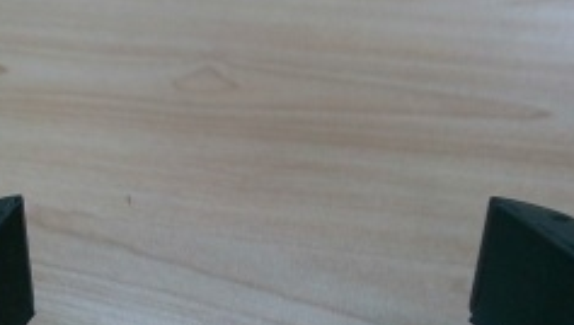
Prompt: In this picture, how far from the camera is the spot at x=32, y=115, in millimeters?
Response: 166

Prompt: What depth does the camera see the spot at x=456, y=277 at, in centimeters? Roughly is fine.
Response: 14

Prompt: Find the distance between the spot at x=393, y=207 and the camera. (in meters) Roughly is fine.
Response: 0.15

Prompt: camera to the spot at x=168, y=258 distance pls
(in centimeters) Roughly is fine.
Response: 14

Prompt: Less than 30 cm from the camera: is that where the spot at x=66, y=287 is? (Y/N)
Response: Y

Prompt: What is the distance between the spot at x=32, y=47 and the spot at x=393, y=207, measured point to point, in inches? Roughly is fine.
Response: 5

